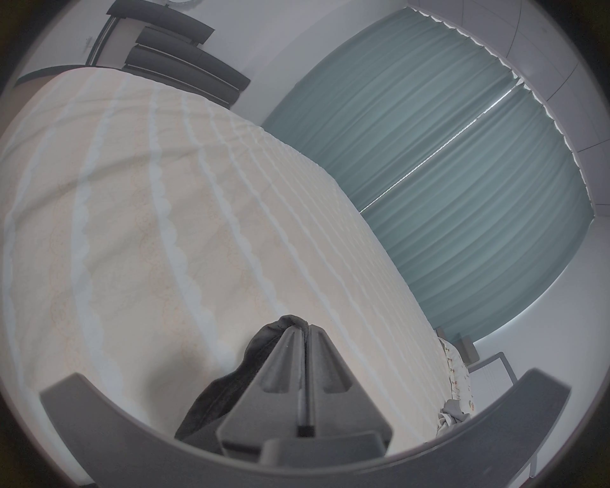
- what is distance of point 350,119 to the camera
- Close to 131.3 cm.
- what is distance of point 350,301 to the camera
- Close to 28.1 cm.
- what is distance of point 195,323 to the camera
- Close to 9.9 cm.
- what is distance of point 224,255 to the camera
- Close to 15.3 cm.
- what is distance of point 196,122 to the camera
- Close to 24.3 cm.
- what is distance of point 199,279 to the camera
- Close to 12.0 cm.
